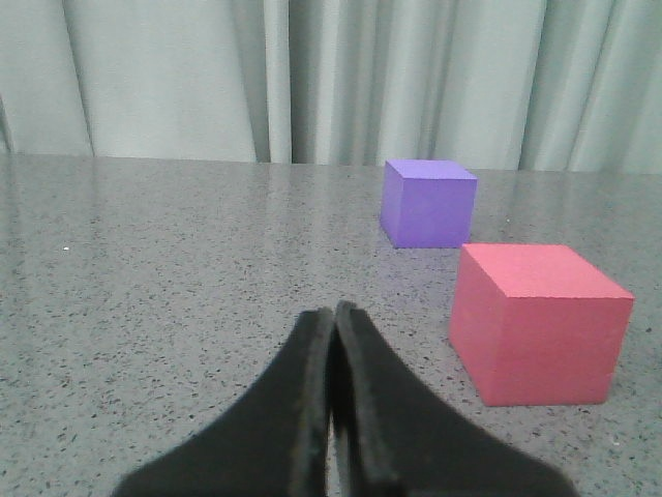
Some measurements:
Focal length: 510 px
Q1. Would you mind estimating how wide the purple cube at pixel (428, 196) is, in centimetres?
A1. around 7.9 centimetres

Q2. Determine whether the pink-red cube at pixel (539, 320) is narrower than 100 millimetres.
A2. yes

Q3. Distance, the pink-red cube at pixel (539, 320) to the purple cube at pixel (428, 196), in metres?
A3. around 0.185 metres

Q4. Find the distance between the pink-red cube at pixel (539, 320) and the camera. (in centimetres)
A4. around 22.6 centimetres

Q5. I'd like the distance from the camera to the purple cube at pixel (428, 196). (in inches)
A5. around 15.7 inches

